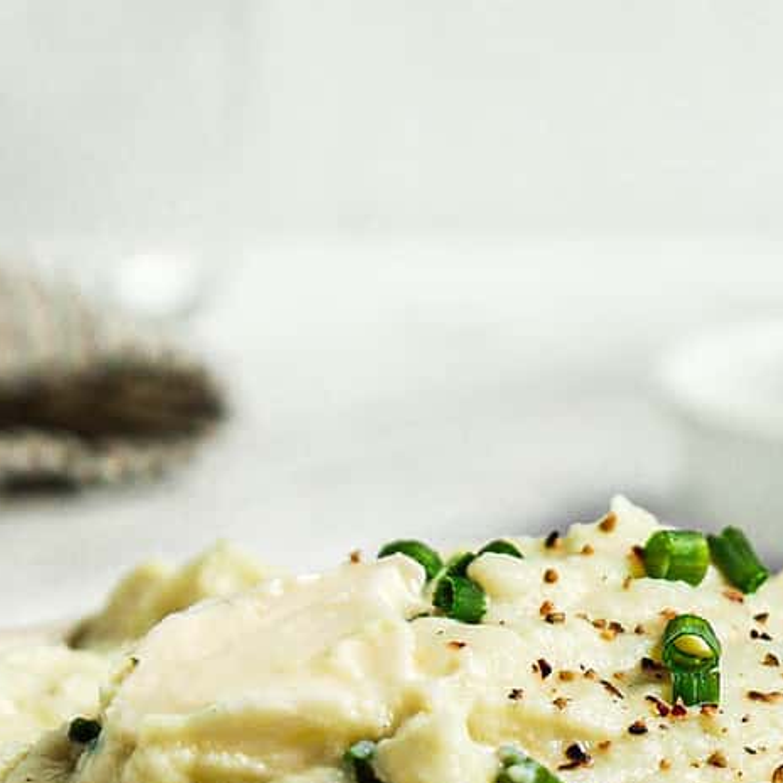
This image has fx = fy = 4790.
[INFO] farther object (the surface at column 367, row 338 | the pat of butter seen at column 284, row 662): The surface at column 367, row 338
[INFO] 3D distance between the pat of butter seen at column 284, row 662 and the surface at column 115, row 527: 255 millimeters
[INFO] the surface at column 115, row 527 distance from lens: 772 millimeters
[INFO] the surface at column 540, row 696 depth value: 527 millimeters
